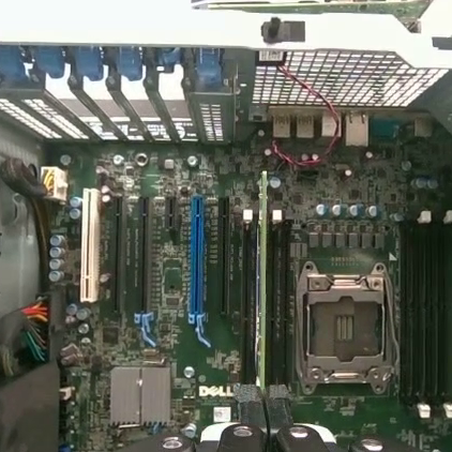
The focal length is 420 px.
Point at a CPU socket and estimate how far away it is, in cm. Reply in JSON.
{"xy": [345, 337], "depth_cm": 32.9}
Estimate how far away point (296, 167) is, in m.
0.335
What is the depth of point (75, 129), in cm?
29.8
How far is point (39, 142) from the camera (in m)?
0.323
